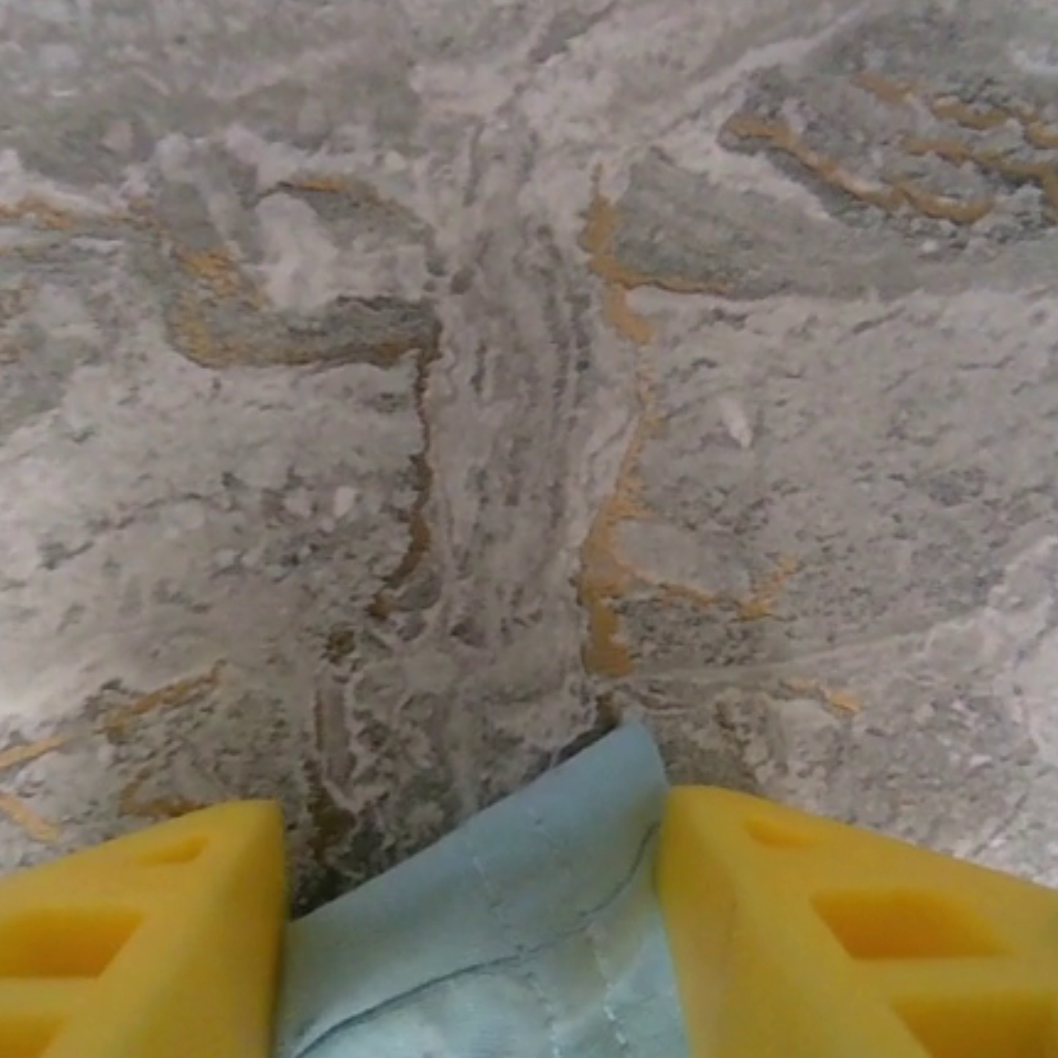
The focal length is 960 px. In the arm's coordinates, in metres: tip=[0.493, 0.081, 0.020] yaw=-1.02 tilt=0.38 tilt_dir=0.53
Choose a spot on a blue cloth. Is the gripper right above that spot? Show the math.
Blue cloth: pixel (514, 943)
Where the gripper would land: (475, 840)
Gap right in the image ~ 0.003 m
Gap up in the image ~ -0.008 m
Image right, in the arm's axes = (cos(yaw), sin(yaw)) = (cos(-1.02), sin(-1.02)) = (0.523, -0.852)
Image up, in the arm's axes = (-sin(yaw), cos(yaw)) = (0.852, 0.523)
Move = gap right * image right + gap up * image up = 0.003 * (0.523, -0.852) + (-0.008) * (0.852, 0.523) = (-0.005, -0.007) m
Goal = tip + move = (0.493, 0.081) + (-0.005, -0.007) = (0.488, 0.074) m
Length of the move = sqrt((-0.005)**2 + (-0.007)**2) = 0.009 m
Lined up (within 0.02 m)? 0.009 < 0.02, so yes
